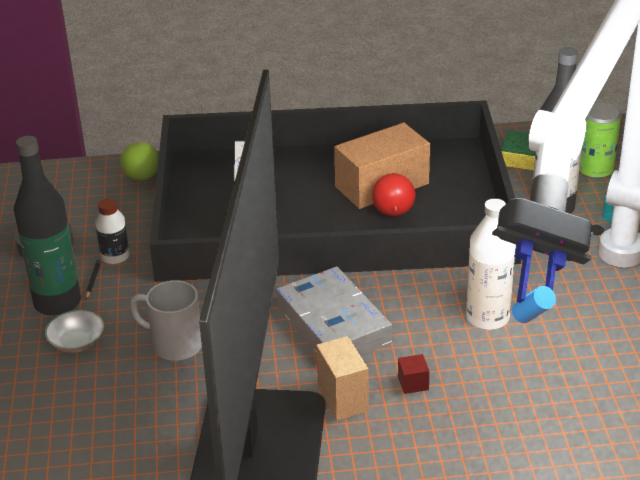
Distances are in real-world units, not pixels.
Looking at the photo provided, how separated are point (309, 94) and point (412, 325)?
80.96 inches

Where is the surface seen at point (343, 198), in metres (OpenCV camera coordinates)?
(0.041, -0.073, 2.250)

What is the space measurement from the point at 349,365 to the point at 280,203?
1.745ft

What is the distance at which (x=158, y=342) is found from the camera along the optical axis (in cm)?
191.3

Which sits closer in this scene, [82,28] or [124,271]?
[124,271]

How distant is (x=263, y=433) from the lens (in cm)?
178.2

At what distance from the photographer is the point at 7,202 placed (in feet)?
7.455

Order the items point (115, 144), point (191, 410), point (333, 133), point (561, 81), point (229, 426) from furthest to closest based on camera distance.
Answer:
point (115, 144) → point (333, 133) → point (561, 81) → point (191, 410) → point (229, 426)

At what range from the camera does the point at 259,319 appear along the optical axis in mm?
1694

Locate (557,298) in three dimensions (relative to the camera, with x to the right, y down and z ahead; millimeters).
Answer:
(376, 93, 2018)

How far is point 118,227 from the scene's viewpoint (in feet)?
6.835

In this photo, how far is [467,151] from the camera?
2.361 meters

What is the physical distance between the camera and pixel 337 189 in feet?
7.456

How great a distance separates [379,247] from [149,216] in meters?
0.432

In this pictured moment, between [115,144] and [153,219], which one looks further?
[115,144]

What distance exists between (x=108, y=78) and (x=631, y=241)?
2370mm

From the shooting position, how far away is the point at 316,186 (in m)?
2.282
